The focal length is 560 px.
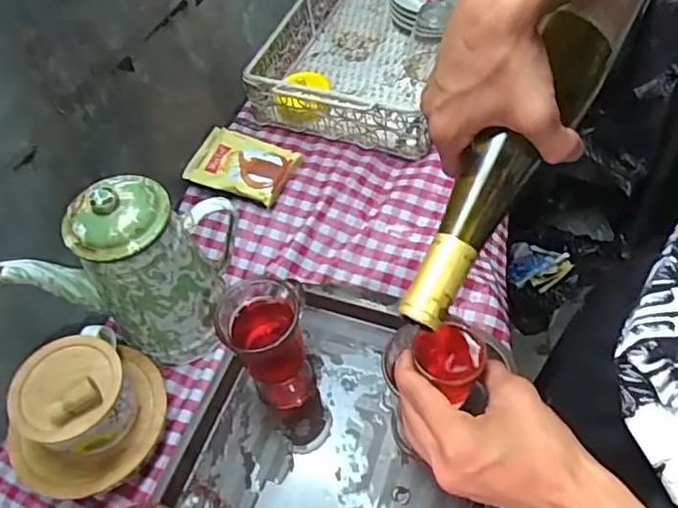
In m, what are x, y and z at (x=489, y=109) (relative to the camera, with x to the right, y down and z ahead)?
(0.091, -0.087, 0.337)

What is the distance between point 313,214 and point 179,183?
18.9cm

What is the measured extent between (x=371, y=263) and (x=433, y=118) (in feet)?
1.001

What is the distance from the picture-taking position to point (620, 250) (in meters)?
1.177

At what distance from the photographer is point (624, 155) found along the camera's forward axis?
1026mm

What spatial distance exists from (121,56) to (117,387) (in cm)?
32.3

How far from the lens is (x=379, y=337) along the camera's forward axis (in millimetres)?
617

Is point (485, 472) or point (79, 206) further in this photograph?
point (79, 206)

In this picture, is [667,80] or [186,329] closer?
[186,329]

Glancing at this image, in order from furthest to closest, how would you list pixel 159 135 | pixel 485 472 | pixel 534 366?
pixel 534 366 > pixel 159 135 > pixel 485 472

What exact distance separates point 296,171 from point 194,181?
127mm

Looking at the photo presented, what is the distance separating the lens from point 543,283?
1207 millimetres

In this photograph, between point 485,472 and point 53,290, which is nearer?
point 485,472

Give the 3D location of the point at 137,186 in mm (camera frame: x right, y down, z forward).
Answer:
(-181, -61, 505)

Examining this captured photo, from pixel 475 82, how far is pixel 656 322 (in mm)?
169

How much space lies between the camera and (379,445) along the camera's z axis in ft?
1.816

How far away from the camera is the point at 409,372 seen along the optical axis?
36.2cm

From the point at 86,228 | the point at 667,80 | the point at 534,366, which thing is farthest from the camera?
the point at 534,366

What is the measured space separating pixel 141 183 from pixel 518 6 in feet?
1.162

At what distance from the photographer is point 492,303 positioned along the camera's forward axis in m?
0.636

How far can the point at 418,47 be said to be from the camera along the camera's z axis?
2.745ft

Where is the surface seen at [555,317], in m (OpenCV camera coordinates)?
(0.465, 0.136, 1.201)

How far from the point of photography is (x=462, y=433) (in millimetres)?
321
